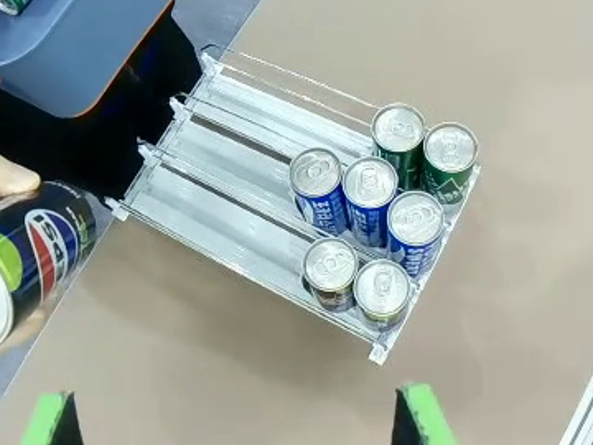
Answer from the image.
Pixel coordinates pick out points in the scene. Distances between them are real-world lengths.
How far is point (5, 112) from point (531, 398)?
About 0.703 m

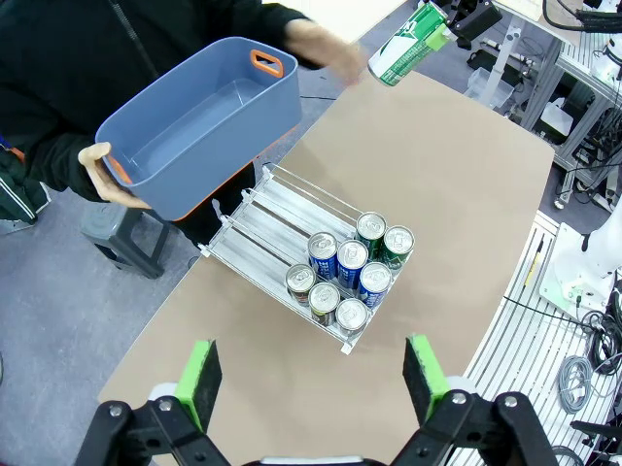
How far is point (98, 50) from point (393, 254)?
About 0.622 m

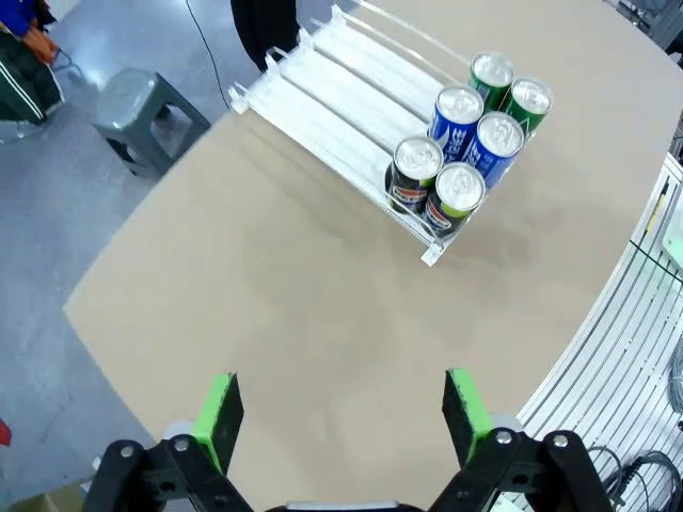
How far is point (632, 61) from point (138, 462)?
About 0.902 m

